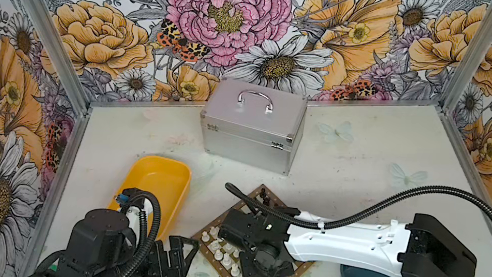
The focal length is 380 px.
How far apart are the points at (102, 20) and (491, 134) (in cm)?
112.9
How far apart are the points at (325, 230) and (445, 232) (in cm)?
15.7
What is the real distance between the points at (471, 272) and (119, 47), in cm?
101.7
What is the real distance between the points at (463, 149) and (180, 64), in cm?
92.0
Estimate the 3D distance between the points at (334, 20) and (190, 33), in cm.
40.6
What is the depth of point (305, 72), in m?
1.198
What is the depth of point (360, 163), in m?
1.107
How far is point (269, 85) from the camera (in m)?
1.238
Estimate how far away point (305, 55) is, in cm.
114.6
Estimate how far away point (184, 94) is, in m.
1.272
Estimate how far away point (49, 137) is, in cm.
109.4
